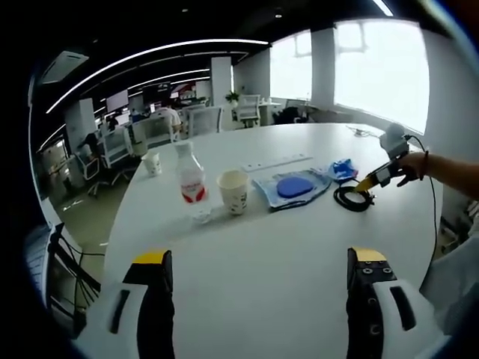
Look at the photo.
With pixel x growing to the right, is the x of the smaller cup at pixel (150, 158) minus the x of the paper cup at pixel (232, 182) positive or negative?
Negative.

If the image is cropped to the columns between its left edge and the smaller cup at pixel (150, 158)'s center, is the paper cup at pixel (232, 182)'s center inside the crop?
No.

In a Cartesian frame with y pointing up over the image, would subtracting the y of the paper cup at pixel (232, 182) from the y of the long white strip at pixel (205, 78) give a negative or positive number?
Positive.

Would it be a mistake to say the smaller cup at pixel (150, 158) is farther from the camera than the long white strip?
Yes.

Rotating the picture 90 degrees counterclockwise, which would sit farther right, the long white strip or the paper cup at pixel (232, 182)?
The paper cup.

